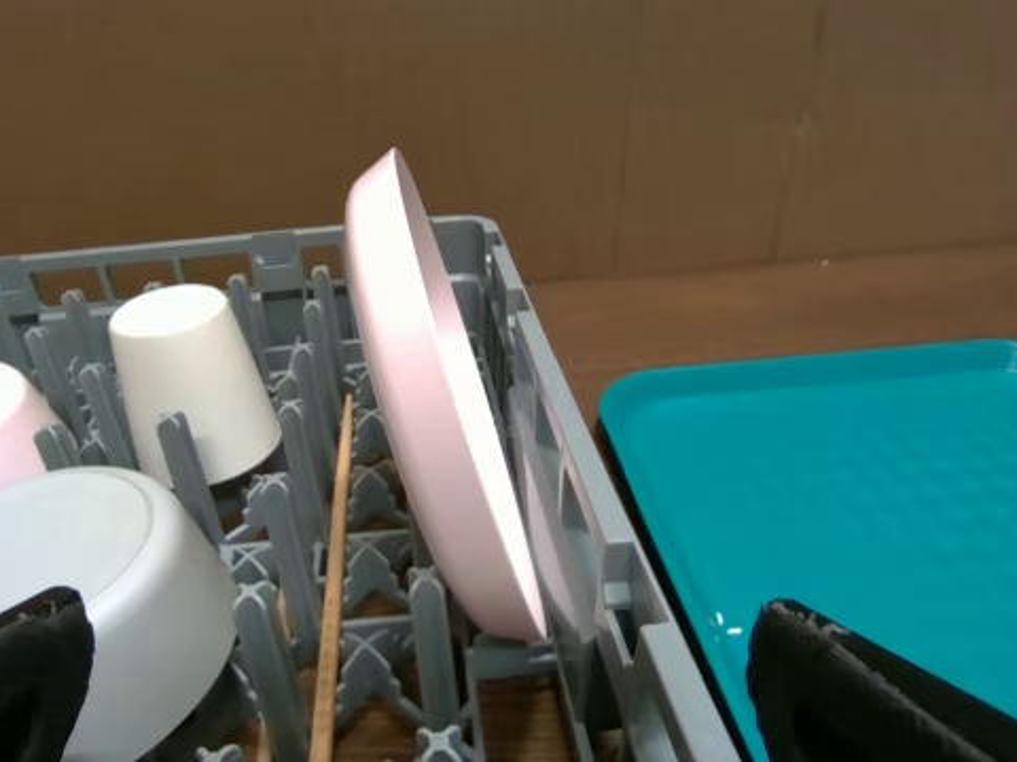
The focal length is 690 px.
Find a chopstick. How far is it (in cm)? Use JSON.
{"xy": [329, 642], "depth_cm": 26.3}
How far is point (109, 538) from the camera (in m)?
0.22
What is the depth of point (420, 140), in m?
0.54
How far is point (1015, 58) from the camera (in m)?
0.53
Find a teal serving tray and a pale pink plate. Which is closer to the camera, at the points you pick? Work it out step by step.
Teal serving tray: pixel (867, 483), depth ≈ 35.2 cm
Pale pink plate: pixel (418, 356), depth ≈ 17.6 cm
Compare the depths: 17.6 < 35.2
Answer: pale pink plate
